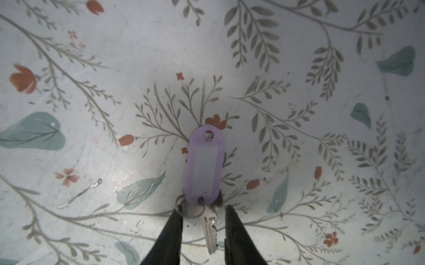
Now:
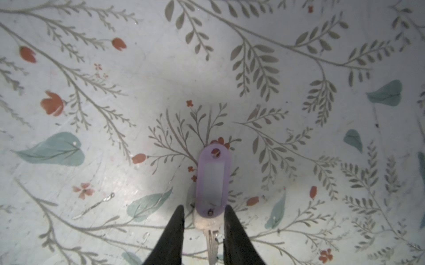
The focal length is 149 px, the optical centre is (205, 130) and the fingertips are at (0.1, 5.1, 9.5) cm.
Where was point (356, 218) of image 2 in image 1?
[363, 199]
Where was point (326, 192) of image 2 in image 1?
[331, 172]
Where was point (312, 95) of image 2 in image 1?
[317, 65]
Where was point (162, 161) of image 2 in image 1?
[153, 143]
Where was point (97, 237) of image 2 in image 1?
[87, 226]
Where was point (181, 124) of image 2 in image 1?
[171, 101]
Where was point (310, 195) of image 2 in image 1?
[315, 176]
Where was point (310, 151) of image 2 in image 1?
[314, 128]
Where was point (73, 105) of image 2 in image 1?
[47, 81]
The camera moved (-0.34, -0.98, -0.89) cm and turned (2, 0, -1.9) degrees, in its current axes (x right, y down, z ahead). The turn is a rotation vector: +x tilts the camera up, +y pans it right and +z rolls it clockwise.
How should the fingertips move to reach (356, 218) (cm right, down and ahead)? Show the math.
Same point in image 1: (363, 199)
Lens distortion: small
Without the rotation = (363, 199) rotated by (-2, 0, 1.9) degrees = (363, 211)
Shift in x = 363 - 356 = 7 px, too small to triangulate
Depth by eye: about 12.9 cm
Right of the camera: about 13.0 cm
Down from the camera: about 7.1 cm
From the fingertips = (right, down, depth) - fingertips = (13.0, 7.1, 12.9) - (0.1, 5.1, 9.5) = (12.9, 2.0, 3.4) cm
Between the fingers? no
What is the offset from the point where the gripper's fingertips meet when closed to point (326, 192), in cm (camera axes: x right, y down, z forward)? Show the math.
Same point in image 1: (331, 172)
Lens distortion: small, but non-square pixels can throw off triangulation
Depth by eye: about 11.9 cm
Right of the camera: about 9.7 cm
Down from the camera: about 4.6 cm
From the fingertips = (right, down, depth) - fingertips = (9.7, 4.6, 11.9) - (0.1, 5.1, 9.5) = (9.6, -0.5, 2.4) cm
Between the fingers? no
